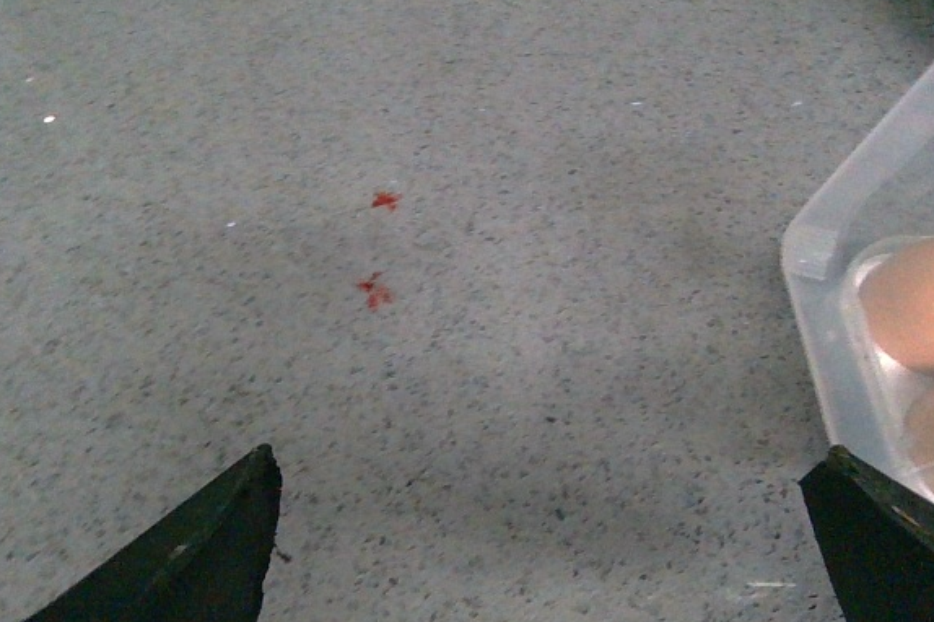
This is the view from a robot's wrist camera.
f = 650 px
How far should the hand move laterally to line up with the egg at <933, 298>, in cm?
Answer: right by 12.6 centimetres
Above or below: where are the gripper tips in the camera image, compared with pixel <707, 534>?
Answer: above
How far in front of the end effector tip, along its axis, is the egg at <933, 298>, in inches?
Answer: 3.7 inches
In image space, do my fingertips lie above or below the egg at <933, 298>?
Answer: below
